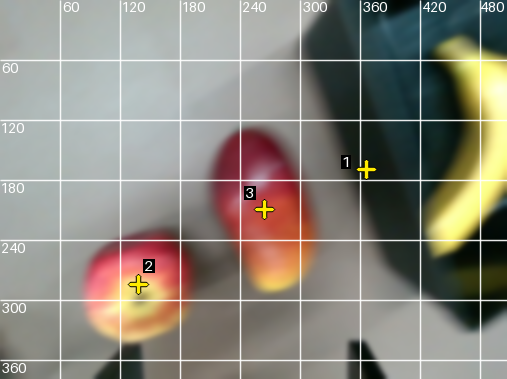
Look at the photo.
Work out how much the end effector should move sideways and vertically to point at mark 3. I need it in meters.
0.007 meters right / 0.063 meters up
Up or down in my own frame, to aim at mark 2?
Up
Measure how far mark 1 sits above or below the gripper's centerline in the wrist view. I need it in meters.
0.090 meters up
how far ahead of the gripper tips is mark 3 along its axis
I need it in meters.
0.068 meters
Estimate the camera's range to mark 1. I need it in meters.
0.261 meters
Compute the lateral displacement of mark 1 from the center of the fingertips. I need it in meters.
0.083 meters right
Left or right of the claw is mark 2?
Left
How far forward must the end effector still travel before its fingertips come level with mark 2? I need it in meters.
0.046 meters
